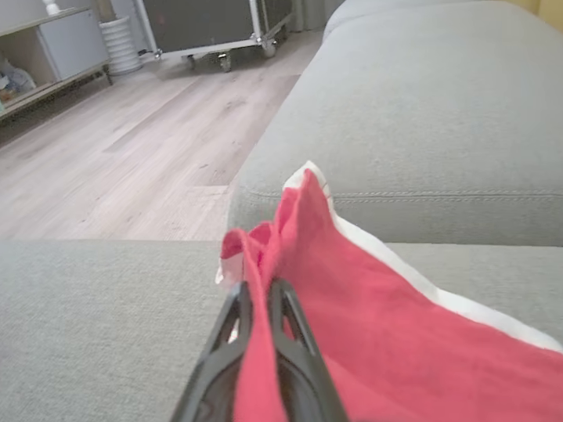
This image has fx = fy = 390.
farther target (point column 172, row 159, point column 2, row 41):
Point column 2, row 41
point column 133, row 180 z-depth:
1.38 m
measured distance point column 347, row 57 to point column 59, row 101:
2.51 m
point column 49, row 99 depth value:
2.73 m
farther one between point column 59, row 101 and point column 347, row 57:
Point column 59, row 101
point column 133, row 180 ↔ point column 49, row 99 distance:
1.87 m
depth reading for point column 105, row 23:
2.78 m
